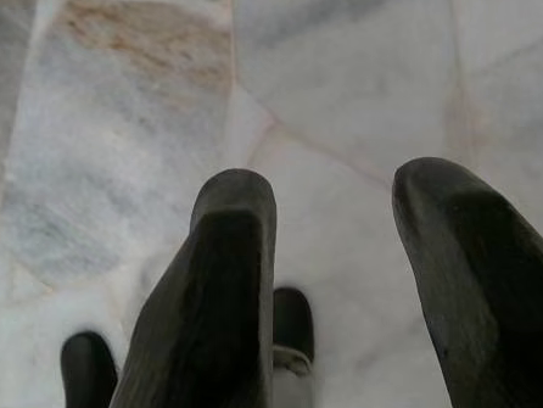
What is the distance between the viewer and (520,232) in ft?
0.22

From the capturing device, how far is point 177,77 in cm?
68.9

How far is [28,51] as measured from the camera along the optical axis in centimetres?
71.6

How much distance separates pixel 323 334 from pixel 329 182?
20.0 cm

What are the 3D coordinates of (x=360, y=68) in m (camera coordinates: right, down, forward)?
(0.123, -0.186, 0.663)

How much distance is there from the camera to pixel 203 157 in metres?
0.68

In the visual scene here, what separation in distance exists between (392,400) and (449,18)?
51.6cm

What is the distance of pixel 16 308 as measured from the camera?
27.30 inches

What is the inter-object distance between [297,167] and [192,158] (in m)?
0.15

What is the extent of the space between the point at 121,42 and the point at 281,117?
0.26 m

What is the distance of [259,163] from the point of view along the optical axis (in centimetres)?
66.8

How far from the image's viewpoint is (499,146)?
2.098ft

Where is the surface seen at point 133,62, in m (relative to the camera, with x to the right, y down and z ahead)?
(-0.198, -0.203, 0.697)

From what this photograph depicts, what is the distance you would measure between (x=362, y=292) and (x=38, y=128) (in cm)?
51.1

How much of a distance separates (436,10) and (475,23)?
5.6 centimetres

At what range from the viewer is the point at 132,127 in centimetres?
69.1

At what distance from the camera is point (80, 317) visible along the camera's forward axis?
0.68 metres

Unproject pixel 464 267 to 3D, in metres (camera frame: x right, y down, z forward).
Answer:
(0.026, 0.009, 0.066)
